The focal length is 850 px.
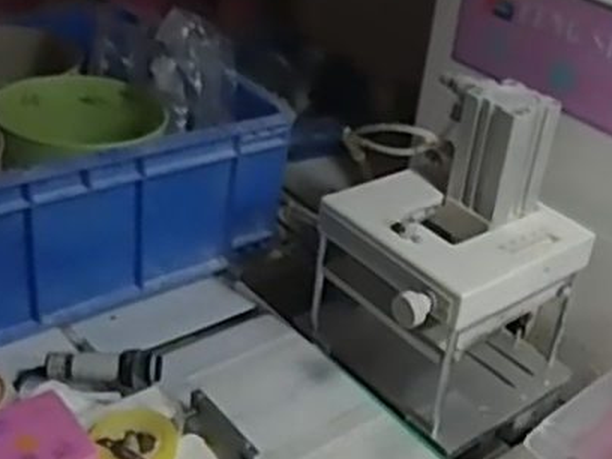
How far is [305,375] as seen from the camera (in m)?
0.560

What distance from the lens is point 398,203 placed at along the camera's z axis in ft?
1.822

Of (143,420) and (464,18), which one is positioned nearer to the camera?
(143,420)

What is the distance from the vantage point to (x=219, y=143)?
60.1 centimetres

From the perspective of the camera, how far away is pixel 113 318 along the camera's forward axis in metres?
0.630

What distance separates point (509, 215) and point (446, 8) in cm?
17.2

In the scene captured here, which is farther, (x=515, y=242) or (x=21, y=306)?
(x=21, y=306)

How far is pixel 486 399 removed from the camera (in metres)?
0.555

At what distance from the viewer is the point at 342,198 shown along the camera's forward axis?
553 millimetres

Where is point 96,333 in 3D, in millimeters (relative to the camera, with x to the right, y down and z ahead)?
(-148, 74, 616)

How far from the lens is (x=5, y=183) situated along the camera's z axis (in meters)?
0.519

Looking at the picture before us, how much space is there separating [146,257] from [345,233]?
162 millimetres

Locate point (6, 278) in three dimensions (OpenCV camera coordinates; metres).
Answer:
(-0.190, 0.031, 0.554)

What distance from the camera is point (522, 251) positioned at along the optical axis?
1.670ft

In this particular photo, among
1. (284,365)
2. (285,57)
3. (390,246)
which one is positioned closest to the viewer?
(390,246)

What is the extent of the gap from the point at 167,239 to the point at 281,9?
593 mm

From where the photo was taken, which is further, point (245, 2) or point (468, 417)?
point (245, 2)

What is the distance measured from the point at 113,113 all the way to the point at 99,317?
153mm

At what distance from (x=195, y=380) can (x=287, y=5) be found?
2.272 feet

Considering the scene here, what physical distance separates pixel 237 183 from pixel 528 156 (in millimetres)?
218

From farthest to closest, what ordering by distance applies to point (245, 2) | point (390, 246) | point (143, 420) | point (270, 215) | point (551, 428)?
point (245, 2)
point (270, 215)
point (390, 246)
point (143, 420)
point (551, 428)

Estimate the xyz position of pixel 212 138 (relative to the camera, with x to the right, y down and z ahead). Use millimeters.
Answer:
(-64, -63, 595)

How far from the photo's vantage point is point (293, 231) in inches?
28.11
